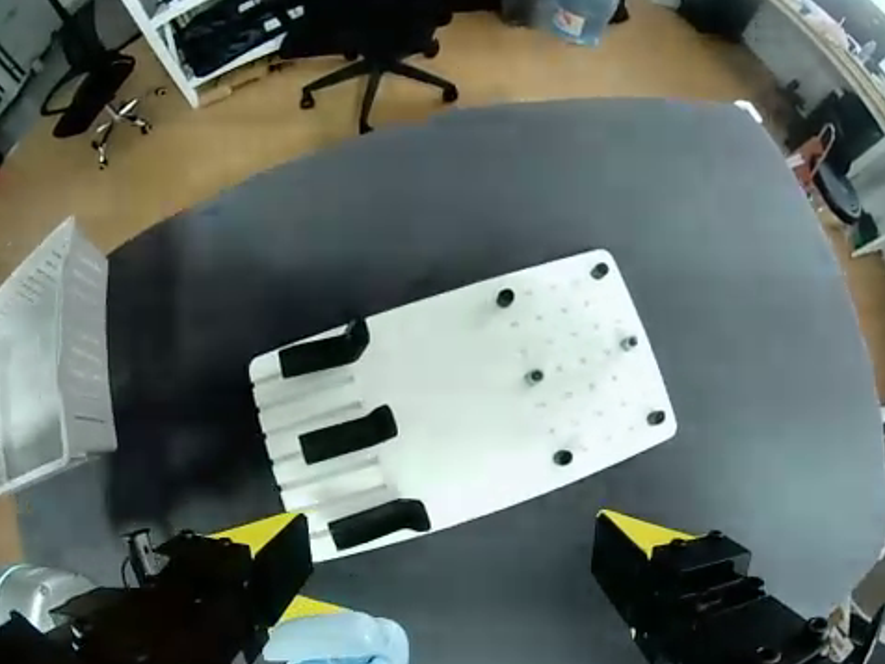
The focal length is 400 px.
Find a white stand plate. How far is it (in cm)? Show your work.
Pixel: (484, 439)
Edges: (425, 299), (496, 511)
Span in pixels = √((496 − 425)² + (511 − 299)²) = 224 px
True span ≈ 15.9 cm
Depth = focal length × true span ÷ span in pixels = 400 × 15.9 ÷ 224 = 28.4 cm
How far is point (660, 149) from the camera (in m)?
0.324
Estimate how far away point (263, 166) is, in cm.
110.6
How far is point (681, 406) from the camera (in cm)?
28.3
